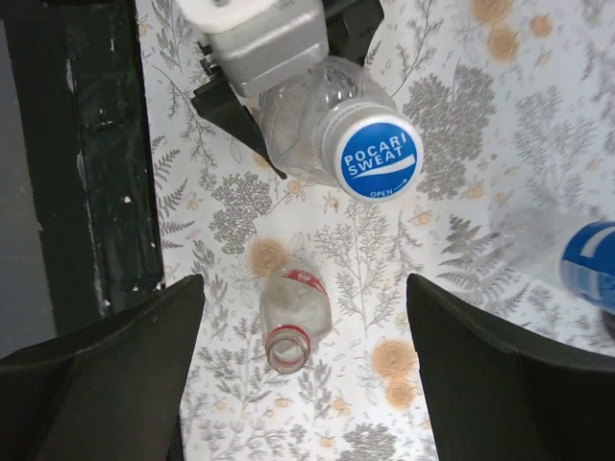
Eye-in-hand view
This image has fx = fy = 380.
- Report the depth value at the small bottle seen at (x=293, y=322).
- 259 millimetres.
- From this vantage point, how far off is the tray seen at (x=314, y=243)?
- Tray not found.
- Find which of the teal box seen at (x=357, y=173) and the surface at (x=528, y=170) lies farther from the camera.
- Not in the image.
